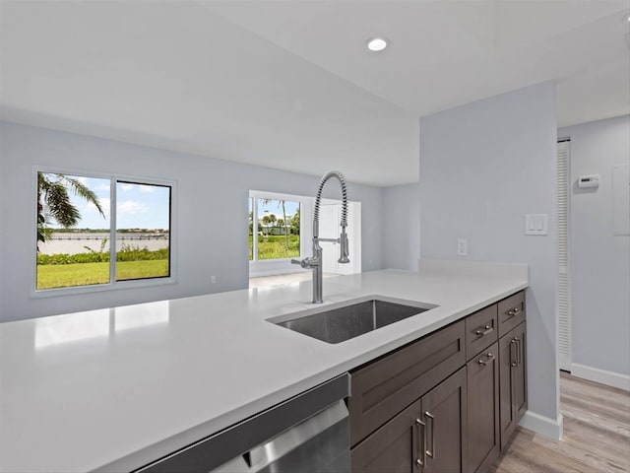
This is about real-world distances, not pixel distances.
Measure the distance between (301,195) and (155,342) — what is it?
19.8 feet

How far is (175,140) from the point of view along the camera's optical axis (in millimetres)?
4320

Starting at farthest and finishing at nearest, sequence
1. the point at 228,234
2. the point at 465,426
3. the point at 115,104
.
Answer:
the point at 228,234, the point at 115,104, the point at 465,426

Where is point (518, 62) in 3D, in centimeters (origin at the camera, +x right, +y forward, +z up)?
(119, 186, 102)

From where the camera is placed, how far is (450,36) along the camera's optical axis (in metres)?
1.63

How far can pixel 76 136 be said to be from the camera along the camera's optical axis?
4.03 meters

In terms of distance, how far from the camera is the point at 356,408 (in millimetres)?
801

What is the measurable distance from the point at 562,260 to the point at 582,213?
0.44m

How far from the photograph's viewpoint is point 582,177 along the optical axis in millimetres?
2779

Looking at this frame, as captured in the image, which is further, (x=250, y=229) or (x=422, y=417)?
(x=250, y=229)

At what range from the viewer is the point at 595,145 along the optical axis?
9.04 ft

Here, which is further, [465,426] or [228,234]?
[228,234]

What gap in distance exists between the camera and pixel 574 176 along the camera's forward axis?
285cm

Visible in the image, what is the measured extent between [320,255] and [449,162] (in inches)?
64.5

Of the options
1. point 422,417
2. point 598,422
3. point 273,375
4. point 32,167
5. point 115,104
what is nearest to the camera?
point 273,375

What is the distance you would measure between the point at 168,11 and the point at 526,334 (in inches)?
115

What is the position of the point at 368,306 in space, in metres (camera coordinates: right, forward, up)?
(0.26, 1.56, -0.35)

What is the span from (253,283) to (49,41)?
5.64m

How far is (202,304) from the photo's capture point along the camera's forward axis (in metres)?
1.36

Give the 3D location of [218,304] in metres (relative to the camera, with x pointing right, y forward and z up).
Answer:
(-0.42, 1.36, -0.29)

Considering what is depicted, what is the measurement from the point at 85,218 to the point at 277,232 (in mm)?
4807

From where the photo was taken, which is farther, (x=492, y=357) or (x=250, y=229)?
(x=250, y=229)

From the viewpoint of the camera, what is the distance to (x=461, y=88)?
2.17m
